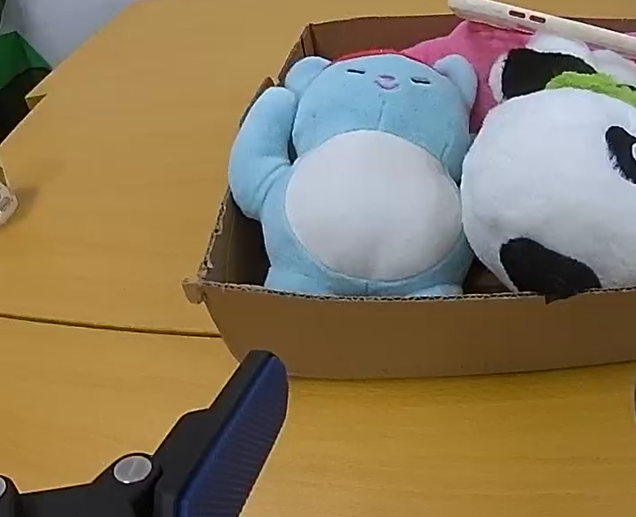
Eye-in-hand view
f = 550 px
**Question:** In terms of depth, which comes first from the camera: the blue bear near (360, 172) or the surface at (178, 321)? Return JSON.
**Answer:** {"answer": "blue bear near (360, 172)"}

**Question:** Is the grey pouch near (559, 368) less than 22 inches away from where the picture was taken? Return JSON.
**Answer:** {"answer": null}

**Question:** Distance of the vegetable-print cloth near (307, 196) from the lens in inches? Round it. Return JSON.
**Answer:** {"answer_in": null}

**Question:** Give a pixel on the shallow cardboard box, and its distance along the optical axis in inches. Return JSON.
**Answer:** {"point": [528, 328], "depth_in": 10}

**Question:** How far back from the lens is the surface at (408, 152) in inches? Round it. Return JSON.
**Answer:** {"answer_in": 12}

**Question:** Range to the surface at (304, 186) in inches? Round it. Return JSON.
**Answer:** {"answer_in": 12}

